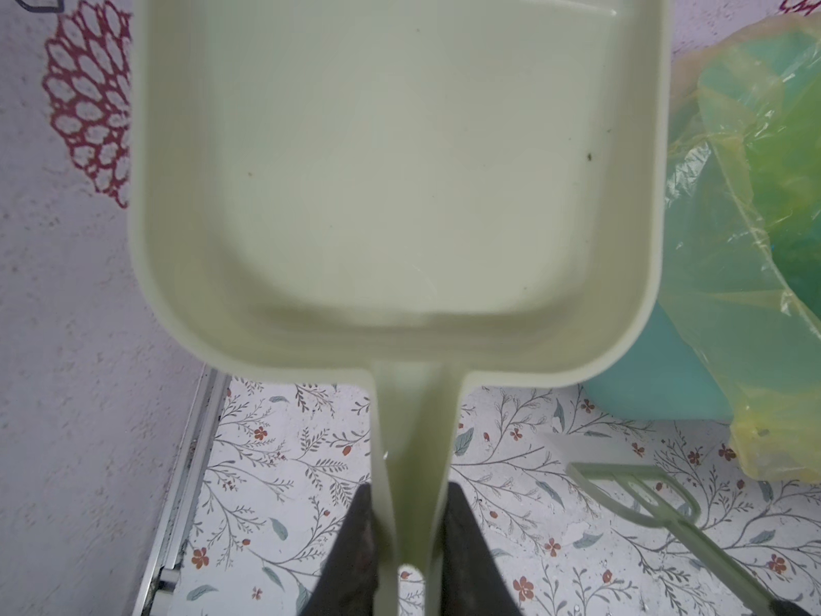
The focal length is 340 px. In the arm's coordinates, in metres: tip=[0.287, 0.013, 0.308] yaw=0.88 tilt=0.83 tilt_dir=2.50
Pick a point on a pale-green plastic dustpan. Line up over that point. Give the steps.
Pale-green plastic dustpan: pixel (397, 195)
Spot straight below the gripper: (404, 506)
Error right in the picture ≈ 0.000 m
Error up in the picture ≈ 0.078 m
Picture right, in the arm's axes = (cos(yaw), sin(yaw)) = (cos(0.88), sin(0.88)) = (0.637, 0.771)
Picture up, in the arm's axes = (-sin(yaw), cos(yaw)) = (-0.771, 0.637)
Move = error right × picture right + error up × picture up = 0.000 × (0.637, 0.771) + 0.078 × (-0.771, 0.637) = (-0.060, 0.050) m
Goal = tip + move = (0.287, 0.013) + (-0.060, 0.050) = (0.227, 0.063) m
Distance to move = √((-0.060)² + 0.050²) = 0.078 m
Already lined up (within 0.02 m)? 0.078 ≥ 0.02, so no
